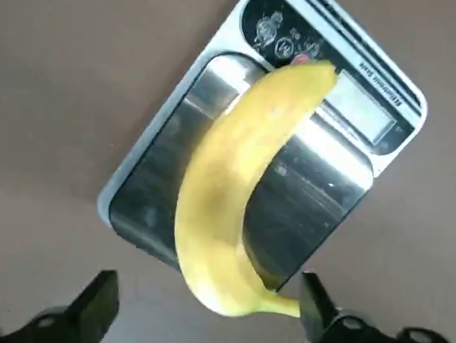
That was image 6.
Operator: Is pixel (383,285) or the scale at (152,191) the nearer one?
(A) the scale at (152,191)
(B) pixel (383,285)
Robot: A
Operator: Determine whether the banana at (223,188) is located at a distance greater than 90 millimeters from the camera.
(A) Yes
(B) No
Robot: A
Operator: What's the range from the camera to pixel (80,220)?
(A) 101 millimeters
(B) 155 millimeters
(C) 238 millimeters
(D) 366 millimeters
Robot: C
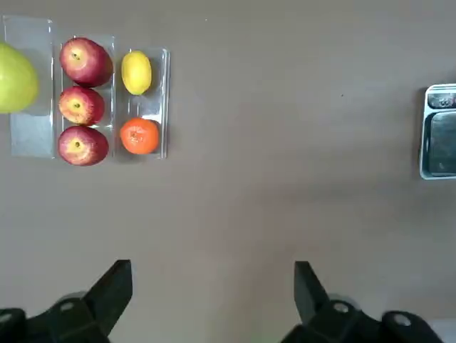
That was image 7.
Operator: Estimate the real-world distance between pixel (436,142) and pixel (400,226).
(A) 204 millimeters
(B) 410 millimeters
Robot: A
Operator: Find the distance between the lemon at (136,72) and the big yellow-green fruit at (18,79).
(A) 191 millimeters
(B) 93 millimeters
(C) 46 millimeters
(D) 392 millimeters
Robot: A
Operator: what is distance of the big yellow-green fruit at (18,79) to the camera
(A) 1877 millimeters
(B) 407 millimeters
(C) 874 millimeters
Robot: B
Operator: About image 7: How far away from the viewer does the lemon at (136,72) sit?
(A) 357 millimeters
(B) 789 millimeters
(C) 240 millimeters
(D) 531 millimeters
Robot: D
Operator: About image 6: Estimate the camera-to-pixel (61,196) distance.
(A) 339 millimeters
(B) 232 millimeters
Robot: B
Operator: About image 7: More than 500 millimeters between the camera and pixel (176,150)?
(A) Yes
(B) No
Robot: A
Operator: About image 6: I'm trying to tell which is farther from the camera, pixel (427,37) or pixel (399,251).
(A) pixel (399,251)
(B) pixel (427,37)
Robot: A
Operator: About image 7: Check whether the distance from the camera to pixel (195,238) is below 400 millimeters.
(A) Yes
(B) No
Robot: B
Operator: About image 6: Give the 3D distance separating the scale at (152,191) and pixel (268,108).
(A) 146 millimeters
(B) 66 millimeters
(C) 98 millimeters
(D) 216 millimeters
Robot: C
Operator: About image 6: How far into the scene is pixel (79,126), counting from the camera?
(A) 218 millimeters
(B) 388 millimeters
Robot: A
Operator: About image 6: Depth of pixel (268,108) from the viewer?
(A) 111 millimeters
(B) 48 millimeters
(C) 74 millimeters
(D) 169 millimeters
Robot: D
